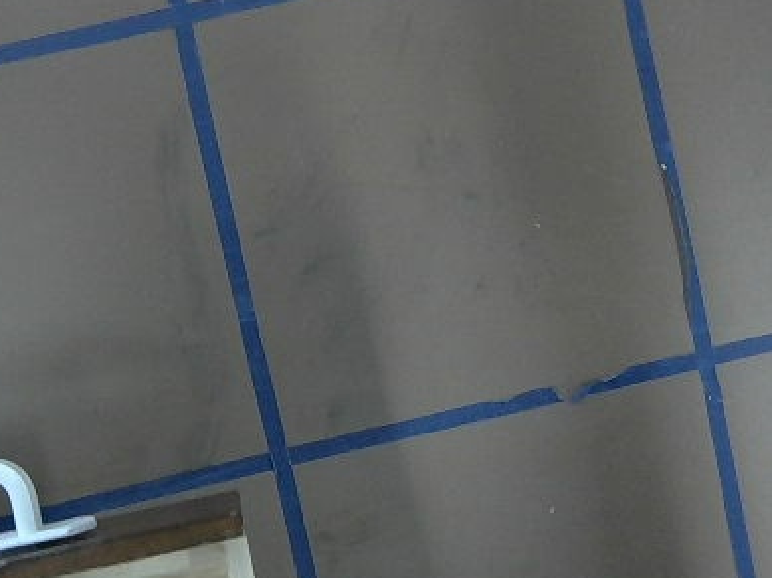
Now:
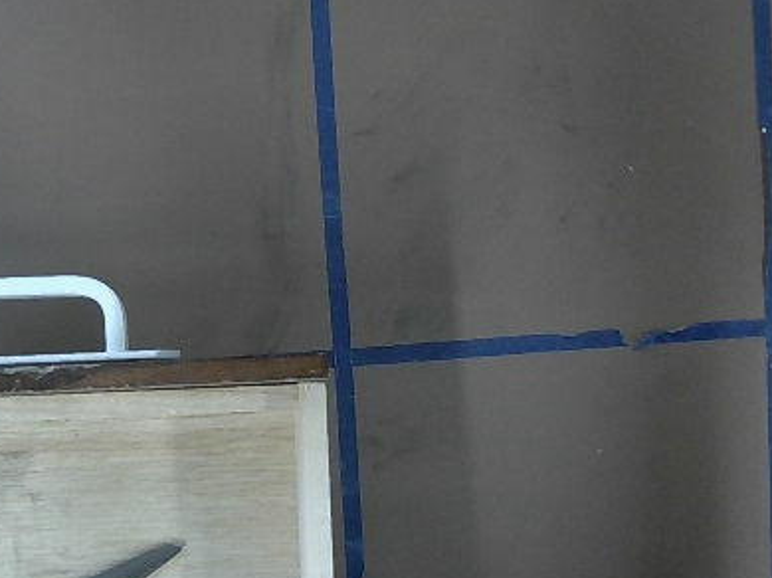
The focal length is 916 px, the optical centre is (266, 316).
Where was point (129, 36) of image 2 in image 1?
[13, 171]
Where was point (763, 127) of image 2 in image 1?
[662, 164]
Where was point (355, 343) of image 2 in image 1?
[290, 442]
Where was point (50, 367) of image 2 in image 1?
out of view
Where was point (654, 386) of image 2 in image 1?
[596, 437]
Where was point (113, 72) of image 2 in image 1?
[2, 209]
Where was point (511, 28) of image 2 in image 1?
[396, 104]
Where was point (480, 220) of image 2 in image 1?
[396, 300]
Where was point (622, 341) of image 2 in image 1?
[557, 397]
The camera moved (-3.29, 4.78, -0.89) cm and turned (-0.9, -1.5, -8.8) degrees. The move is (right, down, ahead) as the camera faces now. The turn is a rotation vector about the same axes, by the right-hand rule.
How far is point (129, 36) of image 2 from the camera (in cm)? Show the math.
Same point in image 1: (13, 171)
Lens distortion: small
With the camera's turn undone = (13, 171) rotated by (0.9, 1.5, 8.8) degrees = (64, 122)
Shift in y = 122 − 36 = 86 px
Pixels from centre = 122 − 316 = -194 px
Depth = (focal length × move down − pixels from centre × move ahead) ÷ shift = (916 × 4.78 − (-194) × (-0.89)) ÷ 86 = (4378.48 − 172.66) ÷ 86 = 4205.82 ÷ 86 = 48.9 cm
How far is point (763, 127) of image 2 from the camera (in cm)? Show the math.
Same point in image 1: (662, 164)
Lens distortion: small
With the camera's turn undone = (662, 164) rotated by (0.9, 1.5, 8.8) degrees = (712, 213)
Shift in y = 213 − 127 = 86 px
Pixels from centre = 213 − 316 = -103 px
Depth = (focal length × move down − pixels from centre × move ahead) ÷ shift = (916 × 4.78 − (-103) × (-0.89)) ÷ 86 = (4378.48 − 91.67) ÷ 86 = 4286.81 ÷ 86 = 49.8 cm
